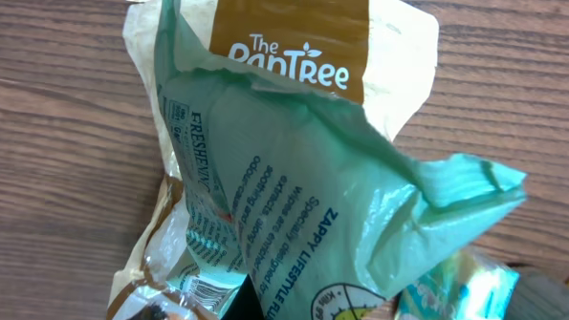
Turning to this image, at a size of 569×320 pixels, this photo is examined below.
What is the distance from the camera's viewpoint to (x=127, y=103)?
0.164m

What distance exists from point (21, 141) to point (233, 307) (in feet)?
0.543

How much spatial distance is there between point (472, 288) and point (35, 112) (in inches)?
9.52

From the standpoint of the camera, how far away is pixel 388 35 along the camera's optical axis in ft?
0.533

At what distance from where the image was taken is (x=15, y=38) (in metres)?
0.153

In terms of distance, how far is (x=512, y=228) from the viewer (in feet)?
0.678

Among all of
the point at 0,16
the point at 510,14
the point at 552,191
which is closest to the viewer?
the point at 0,16

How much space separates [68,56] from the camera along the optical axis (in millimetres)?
156

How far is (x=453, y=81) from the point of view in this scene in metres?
0.180

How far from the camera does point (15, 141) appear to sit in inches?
6.40

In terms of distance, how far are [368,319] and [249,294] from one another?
178mm

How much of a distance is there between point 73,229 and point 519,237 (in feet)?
0.934

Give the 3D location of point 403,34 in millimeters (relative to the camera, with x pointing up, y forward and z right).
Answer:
(68, 166, 64)

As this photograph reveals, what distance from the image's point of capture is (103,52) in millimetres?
158

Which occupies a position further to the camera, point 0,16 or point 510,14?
point 510,14

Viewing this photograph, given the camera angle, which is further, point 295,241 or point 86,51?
point 86,51

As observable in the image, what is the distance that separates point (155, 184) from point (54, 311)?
10.1 centimetres

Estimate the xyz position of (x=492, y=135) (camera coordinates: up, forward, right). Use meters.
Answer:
(0.016, 0.190, 0.130)

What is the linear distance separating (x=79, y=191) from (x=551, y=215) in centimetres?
29.9

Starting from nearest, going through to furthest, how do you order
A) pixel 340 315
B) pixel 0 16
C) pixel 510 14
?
1. pixel 340 315
2. pixel 0 16
3. pixel 510 14

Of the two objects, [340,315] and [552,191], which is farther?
[552,191]

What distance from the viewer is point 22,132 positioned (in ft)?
0.532

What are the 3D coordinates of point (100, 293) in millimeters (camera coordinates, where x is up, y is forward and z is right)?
(-80, 186, -110)
